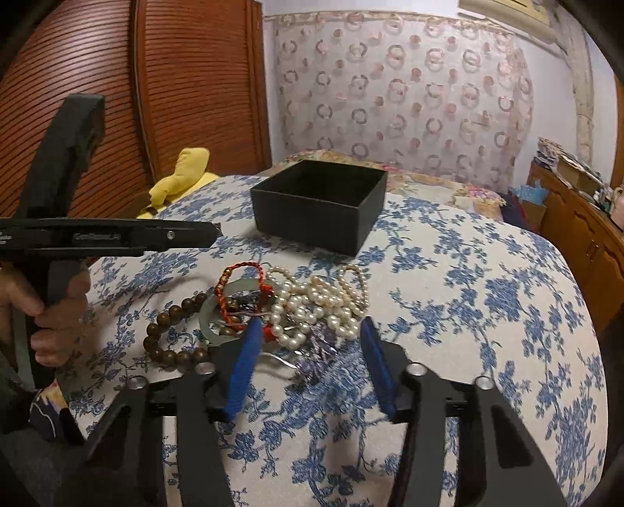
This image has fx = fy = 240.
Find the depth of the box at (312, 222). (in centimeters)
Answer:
24.0
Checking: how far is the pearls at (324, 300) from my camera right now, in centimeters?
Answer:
16.9
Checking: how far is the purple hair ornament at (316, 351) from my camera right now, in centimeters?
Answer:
14.8
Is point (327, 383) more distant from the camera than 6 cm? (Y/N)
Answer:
Y
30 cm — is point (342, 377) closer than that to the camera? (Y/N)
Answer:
Y
